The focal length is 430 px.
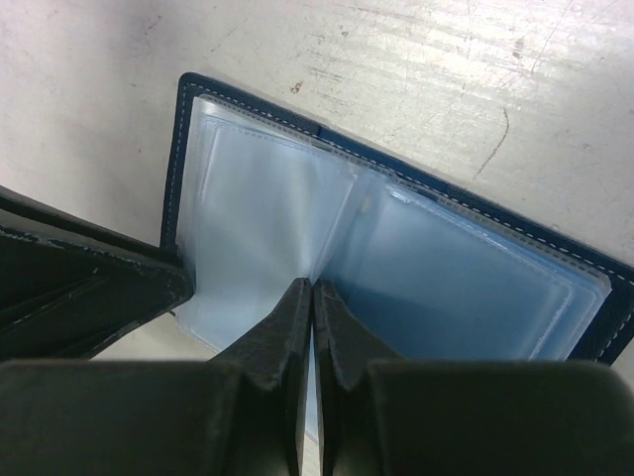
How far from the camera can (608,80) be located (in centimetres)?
10.0

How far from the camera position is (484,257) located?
122 mm

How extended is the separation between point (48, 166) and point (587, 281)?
0.242 meters

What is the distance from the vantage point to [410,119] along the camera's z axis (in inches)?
4.92

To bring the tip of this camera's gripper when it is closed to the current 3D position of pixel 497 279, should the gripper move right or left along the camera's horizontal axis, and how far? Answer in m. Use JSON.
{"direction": "right", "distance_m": 0.053}

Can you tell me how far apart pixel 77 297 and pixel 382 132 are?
11.3 centimetres

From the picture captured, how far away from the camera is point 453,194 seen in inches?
4.88

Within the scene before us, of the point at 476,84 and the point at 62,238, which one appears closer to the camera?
the point at 476,84

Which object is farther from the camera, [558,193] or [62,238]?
[62,238]

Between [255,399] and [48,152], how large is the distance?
0.750 feet

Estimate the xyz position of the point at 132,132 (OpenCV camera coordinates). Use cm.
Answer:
(-7.9, -4.5, 18.4)

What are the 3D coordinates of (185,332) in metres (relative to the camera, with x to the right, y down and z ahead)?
(-0.059, 0.043, 0.195)

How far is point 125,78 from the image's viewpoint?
0.587 ft

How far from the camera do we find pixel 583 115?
0.340 feet

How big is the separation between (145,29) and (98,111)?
0.154 ft

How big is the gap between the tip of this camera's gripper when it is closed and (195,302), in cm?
6.3

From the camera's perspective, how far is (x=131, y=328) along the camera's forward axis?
0.524 feet

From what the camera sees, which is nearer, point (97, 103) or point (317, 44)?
point (317, 44)

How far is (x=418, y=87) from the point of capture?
4.79 inches

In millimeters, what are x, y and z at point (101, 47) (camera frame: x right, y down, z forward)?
(-91, -81, 181)

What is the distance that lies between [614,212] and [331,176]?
0.258 ft

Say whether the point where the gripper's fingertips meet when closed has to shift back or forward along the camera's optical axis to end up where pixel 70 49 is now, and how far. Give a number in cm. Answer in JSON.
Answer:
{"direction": "forward", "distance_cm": 4.2}

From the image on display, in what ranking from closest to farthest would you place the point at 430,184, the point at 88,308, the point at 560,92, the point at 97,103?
1. the point at 560,92
2. the point at 430,184
3. the point at 88,308
4. the point at 97,103

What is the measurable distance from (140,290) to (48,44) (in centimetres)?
13.2

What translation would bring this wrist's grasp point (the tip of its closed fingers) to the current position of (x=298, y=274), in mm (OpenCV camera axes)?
(-5, -5, 5)

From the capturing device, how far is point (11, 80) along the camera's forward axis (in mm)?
220

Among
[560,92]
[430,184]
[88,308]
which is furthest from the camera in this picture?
[88,308]
